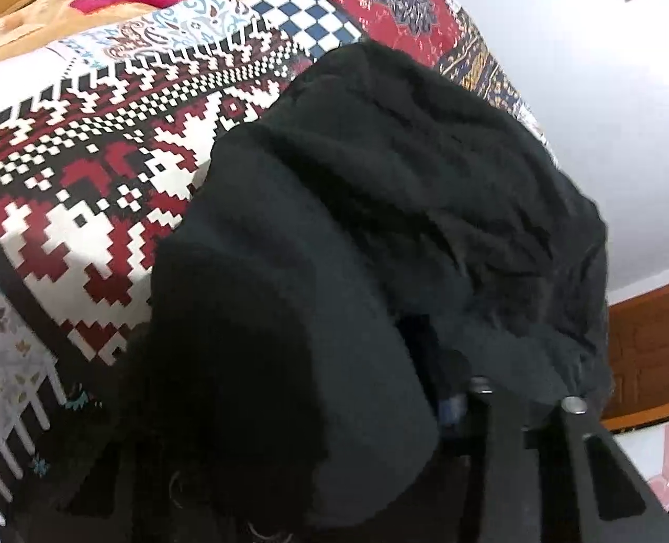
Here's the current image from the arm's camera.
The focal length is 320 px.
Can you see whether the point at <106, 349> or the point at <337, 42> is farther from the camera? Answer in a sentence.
Of the point at <106, 349> and the point at <337, 42>, the one farther from the camera is the point at <337, 42>.
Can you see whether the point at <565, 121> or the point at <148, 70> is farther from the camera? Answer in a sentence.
Of the point at <565, 121> and the point at <148, 70>, the one farther from the camera is the point at <565, 121>.
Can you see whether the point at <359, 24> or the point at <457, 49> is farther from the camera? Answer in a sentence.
Of the point at <359, 24> and the point at <457, 49>, the one farther from the camera is the point at <457, 49>.
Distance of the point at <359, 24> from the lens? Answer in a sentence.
From the lens, the point at <359, 24> is about 19.8 cm away.
